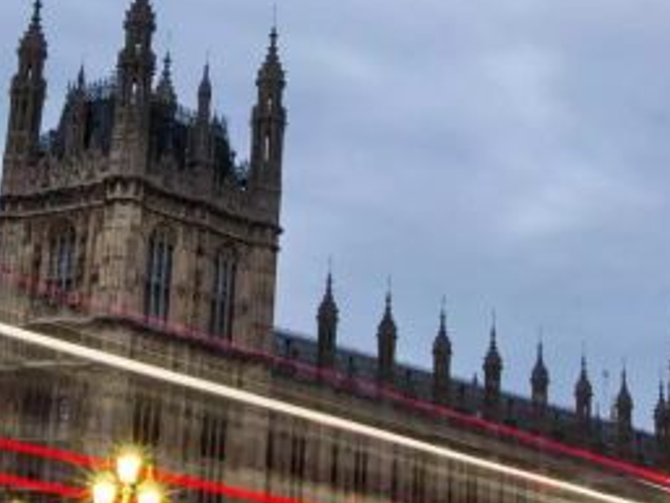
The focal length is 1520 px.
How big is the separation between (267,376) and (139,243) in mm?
7966

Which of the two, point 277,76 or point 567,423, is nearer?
point 277,76

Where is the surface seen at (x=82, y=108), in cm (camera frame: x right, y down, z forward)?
(-1016, -573, 6023)

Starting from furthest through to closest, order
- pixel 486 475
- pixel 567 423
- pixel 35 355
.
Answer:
1. pixel 567 423
2. pixel 486 475
3. pixel 35 355

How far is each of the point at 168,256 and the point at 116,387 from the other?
20.0ft

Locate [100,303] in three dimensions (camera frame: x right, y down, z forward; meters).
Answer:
(-8.63, 1.96, 55.49)

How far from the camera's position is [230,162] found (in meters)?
64.1

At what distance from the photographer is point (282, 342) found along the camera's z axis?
236 feet

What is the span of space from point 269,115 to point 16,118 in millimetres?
10425

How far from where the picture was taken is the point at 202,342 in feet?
190

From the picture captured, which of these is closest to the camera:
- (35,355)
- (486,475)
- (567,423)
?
(35,355)

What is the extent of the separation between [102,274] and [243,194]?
7972mm

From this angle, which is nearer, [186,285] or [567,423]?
[186,285]

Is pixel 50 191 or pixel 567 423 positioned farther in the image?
pixel 567 423

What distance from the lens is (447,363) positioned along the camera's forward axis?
7378 centimetres

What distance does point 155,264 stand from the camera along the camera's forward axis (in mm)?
57375

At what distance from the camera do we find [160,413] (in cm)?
5564

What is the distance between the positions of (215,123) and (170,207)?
829 cm

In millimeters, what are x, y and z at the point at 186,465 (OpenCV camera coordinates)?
(-5427, 7732, 55278)

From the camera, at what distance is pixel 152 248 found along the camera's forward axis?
57.4 m

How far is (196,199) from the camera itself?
59041 millimetres

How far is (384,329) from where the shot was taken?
7081 centimetres

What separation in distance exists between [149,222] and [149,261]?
4.87ft
